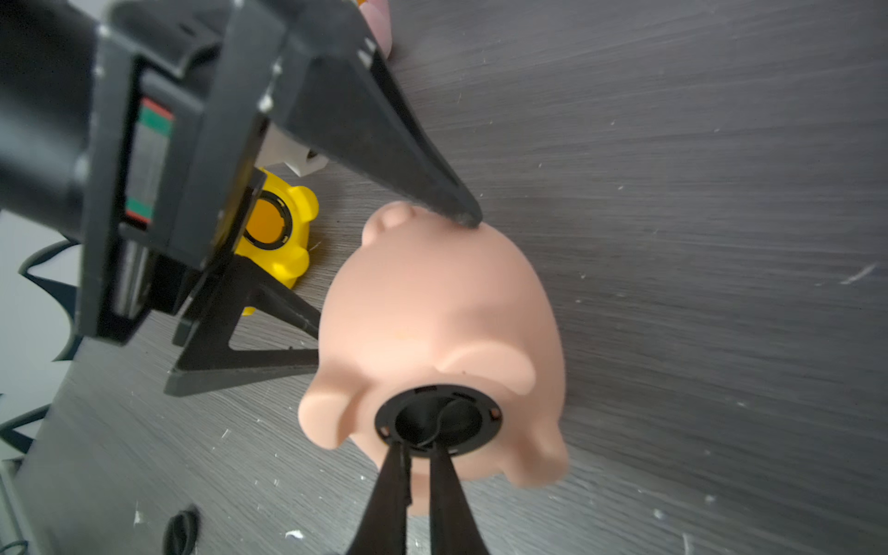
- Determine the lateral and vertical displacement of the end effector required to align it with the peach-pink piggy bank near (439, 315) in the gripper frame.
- Right by 0.1 in; up by 1.5 in
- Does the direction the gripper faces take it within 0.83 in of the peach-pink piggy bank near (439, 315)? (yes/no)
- No
